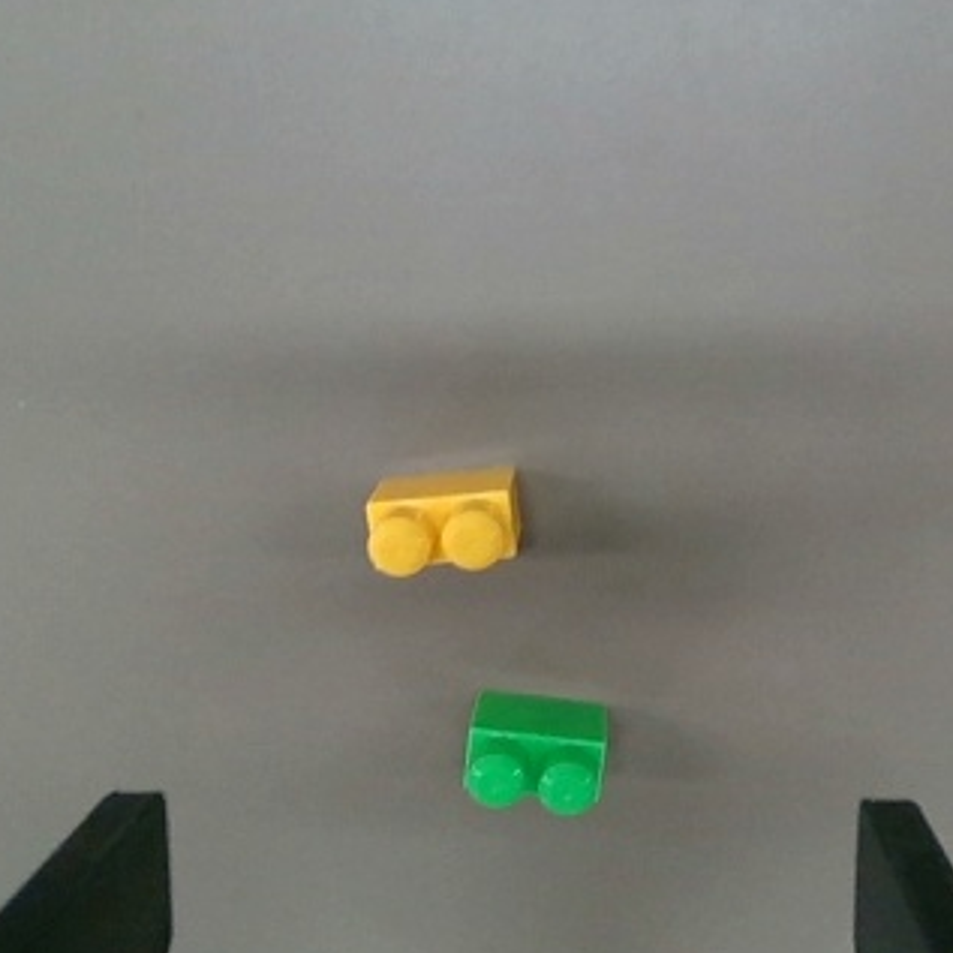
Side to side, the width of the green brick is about 4.2 cm.
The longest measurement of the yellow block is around 6.3 cm.
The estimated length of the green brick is 6.2 cm.
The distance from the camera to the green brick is 52.4 cm.
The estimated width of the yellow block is 3.8 cm.
